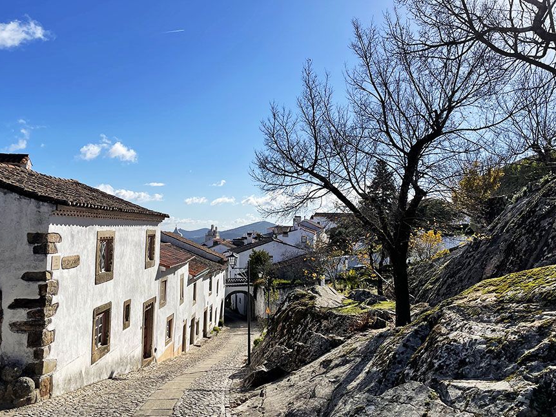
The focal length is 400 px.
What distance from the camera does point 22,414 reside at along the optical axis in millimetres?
7899

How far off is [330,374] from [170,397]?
15.1 feet

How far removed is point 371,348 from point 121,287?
9.50m

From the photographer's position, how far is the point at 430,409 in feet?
11.6

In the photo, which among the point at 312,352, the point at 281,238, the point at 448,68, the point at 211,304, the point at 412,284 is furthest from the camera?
the point at 281,238

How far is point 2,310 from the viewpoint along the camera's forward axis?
8866mm

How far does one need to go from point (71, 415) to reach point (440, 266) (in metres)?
11.5

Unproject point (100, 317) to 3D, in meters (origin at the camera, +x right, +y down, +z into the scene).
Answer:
(-5.21, 3.22, 11.91)

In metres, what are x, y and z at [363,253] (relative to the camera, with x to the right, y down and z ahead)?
(2.83, 1.49, 13.27)

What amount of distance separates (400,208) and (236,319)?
130ft

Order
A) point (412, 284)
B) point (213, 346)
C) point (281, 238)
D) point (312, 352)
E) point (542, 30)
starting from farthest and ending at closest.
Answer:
point (281, 238), point (213, 346), point (412, 284), point (312, 352), point (542, 30)

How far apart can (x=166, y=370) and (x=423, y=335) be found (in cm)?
1278

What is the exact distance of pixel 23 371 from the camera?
8.75 metres

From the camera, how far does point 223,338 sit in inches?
1184

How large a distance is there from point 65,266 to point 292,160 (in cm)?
591

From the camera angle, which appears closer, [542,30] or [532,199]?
[542,30]

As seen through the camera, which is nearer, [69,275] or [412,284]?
[69,275]

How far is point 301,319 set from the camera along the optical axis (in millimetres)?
11348

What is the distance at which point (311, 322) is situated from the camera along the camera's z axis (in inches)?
423

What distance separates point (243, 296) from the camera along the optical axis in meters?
49.7

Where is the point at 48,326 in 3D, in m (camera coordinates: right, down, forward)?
(-5.06, 2.60, 8.96)

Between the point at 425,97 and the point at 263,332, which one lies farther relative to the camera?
the point at 263,332

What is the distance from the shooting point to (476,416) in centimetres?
314
